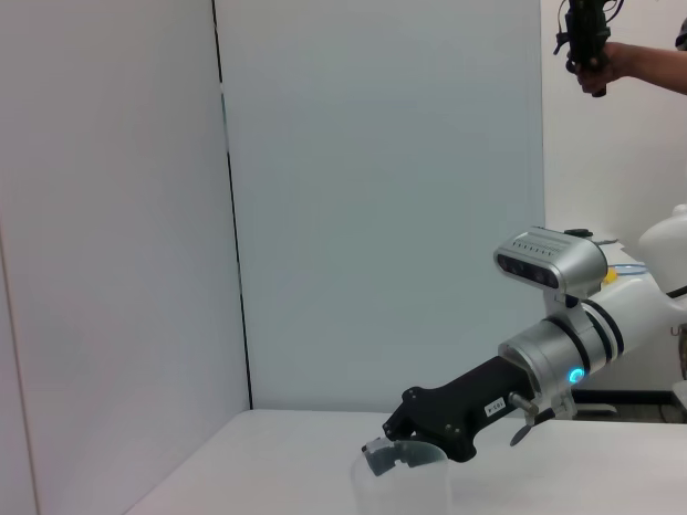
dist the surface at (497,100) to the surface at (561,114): 1967 mm
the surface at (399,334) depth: 885 mm
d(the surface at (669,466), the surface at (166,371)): 531 mm
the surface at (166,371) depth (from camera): 746 mm
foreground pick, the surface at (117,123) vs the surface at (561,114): the surface at (117,123)
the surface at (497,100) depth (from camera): 809 mm
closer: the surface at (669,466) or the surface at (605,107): the surface at (669,466)
